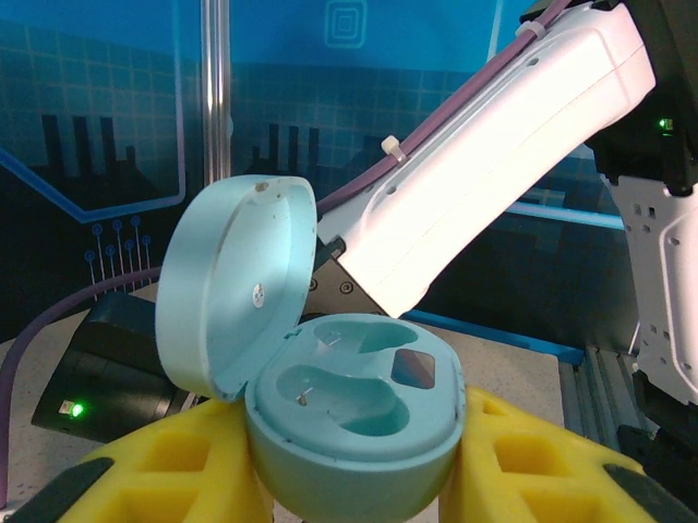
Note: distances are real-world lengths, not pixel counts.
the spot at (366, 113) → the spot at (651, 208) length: 536 mm
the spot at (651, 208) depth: 273 mm
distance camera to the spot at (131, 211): 722 mm
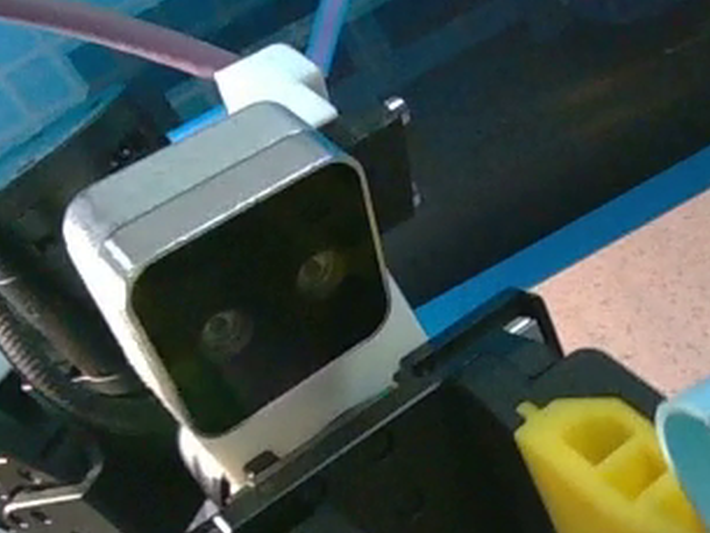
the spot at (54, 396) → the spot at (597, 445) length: 153 mm
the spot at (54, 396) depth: 252 mm
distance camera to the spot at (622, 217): 733 mm
